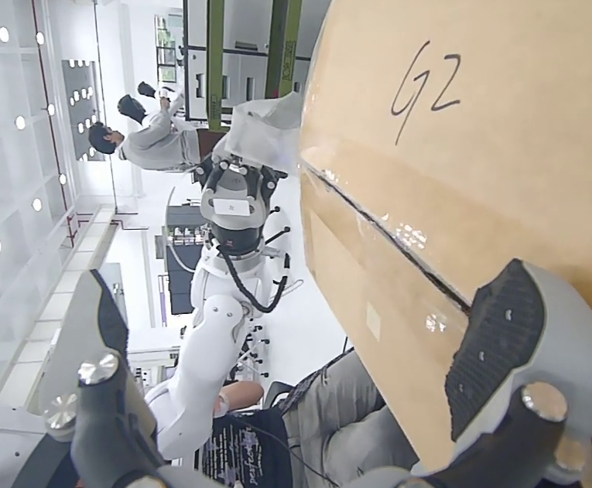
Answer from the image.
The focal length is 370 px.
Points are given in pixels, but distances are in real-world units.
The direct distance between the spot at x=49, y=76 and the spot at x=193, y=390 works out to 733.9 cm.
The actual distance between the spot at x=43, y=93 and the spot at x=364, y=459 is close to 740.3 cm.
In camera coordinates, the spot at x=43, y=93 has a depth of 600.2 cm.
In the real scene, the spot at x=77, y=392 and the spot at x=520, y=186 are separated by 13.3 cm, point to point.
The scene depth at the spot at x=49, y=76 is 592.0 cm.
